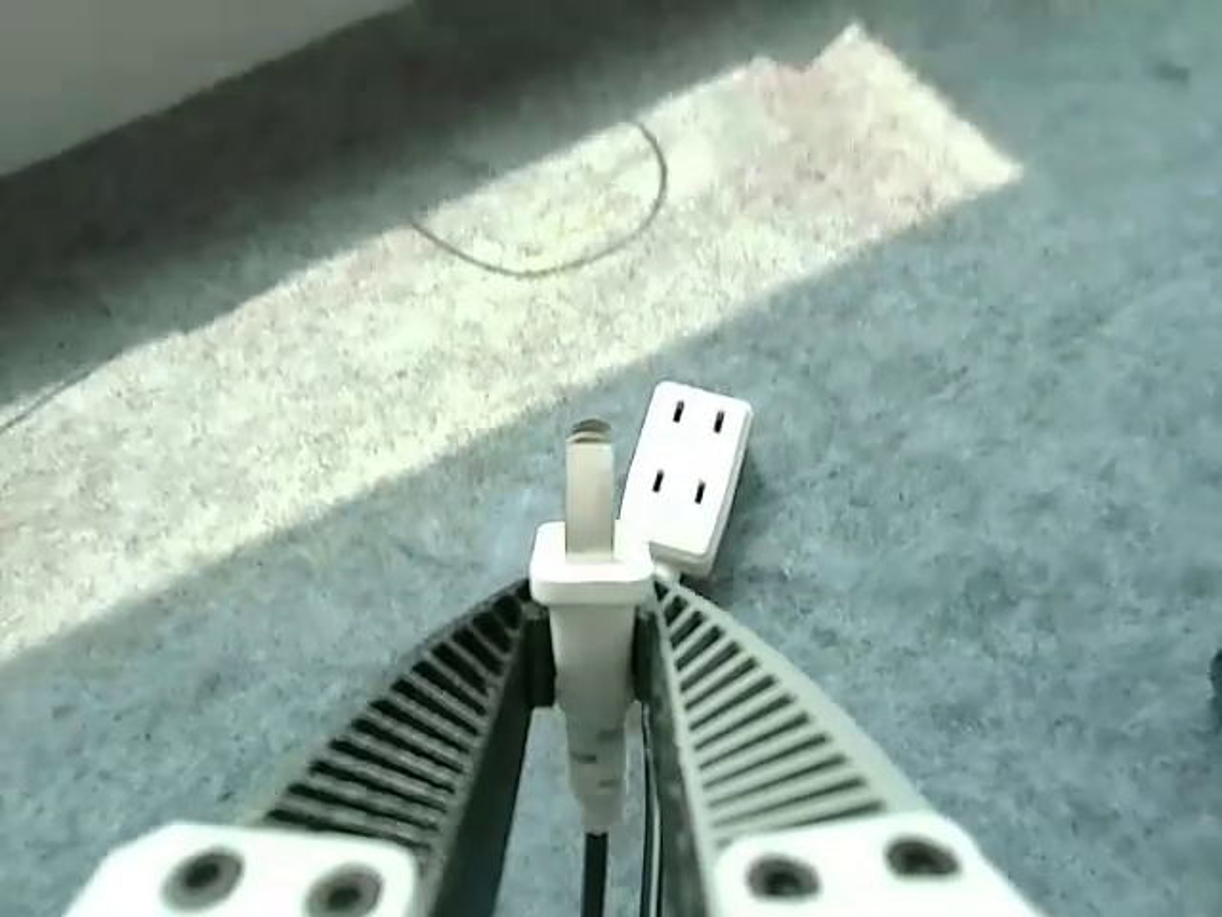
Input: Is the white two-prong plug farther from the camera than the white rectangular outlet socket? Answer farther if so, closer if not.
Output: Closer
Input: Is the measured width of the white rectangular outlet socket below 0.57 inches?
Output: No
